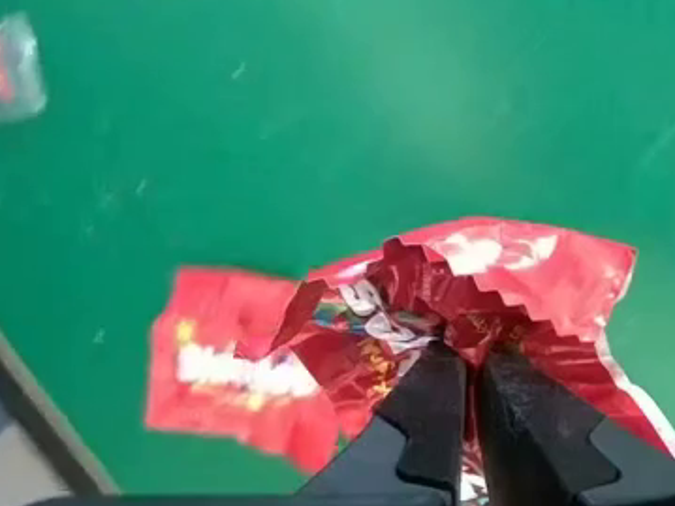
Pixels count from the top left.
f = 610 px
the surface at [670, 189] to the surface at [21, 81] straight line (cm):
25.8
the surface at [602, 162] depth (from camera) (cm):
19.9
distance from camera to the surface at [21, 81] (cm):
27.3
